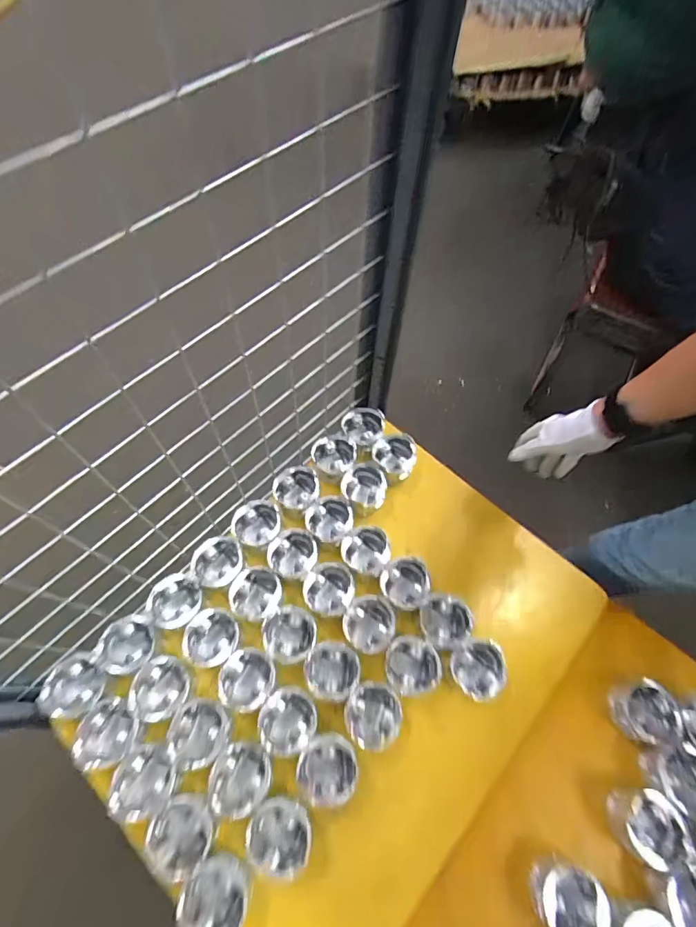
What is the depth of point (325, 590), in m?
0.627
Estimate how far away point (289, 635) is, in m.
0.586
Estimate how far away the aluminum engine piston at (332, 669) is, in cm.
61.1
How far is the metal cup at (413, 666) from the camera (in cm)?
61.2
